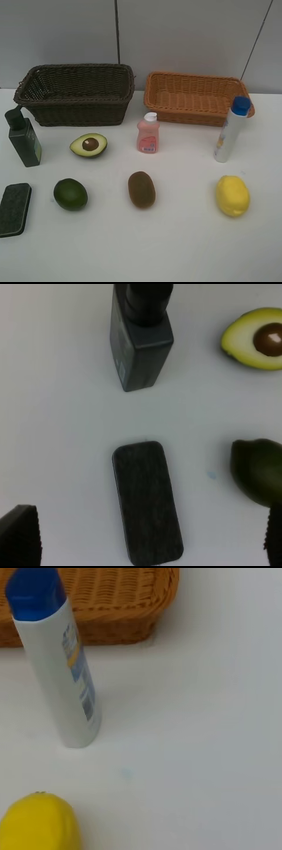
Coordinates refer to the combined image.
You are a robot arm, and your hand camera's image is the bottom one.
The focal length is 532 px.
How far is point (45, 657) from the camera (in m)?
0.388
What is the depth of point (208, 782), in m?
0.435
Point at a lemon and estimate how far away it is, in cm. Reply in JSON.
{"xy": [37, 843], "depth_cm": 35.7}
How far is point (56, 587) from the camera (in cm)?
36.7
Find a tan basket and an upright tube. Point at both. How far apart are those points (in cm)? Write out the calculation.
Tan basket: pixel (128, 617), depth ≈ 49.6 cm
Upright tube: pixel (57, 666), depth ≈ 39.6 cm
Gap in the image plane ≈ 6.8 cm
Depth gap = 49.6 - 39.6 = 10.0 cm
Total distance = √(gap in the image plane² + depth gap²) = √(6.8² + 10.0²) = 12.1 cm
